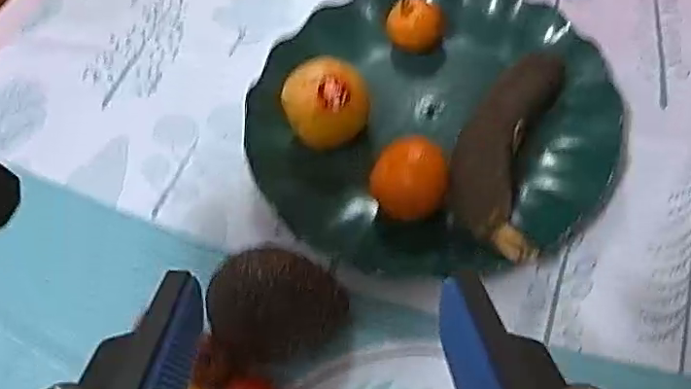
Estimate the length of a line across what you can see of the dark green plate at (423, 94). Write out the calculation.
Actual size ≈ 23.9 cm
Opposite edges: (245, 126), (624, 126)
Size in pixels = 624 − 245 = 379 px
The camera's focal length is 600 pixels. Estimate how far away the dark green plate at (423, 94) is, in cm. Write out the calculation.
Distance from the camera = focal length × actual size ÷ size in pixels = 600 × 23.9 ÷ 379 = 37.8 cm
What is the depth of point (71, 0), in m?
0.557
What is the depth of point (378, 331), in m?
0.307
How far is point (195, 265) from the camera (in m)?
0.351
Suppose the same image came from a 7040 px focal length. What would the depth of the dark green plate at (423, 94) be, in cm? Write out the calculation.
Distance from the camera = focal length × actual size ÷ size in pixels = 7040 × 23.9 ÷ 379 = 443.9 cm
